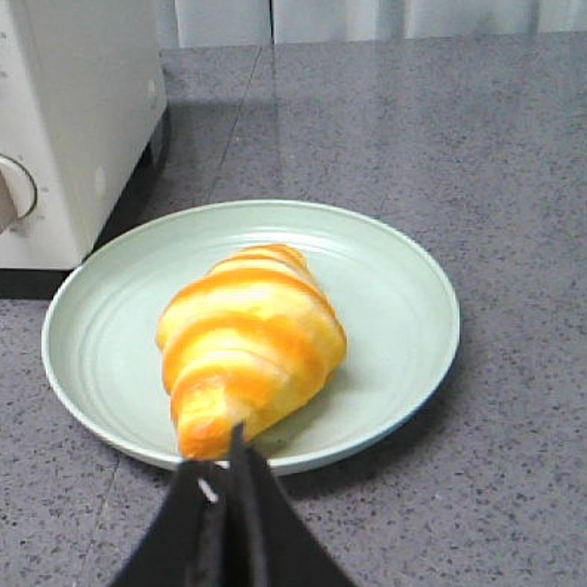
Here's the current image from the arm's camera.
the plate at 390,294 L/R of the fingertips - Right
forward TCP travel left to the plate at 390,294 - 26 centimeters
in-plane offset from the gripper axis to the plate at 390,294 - Right 9 centimeters; down 5 centimeters
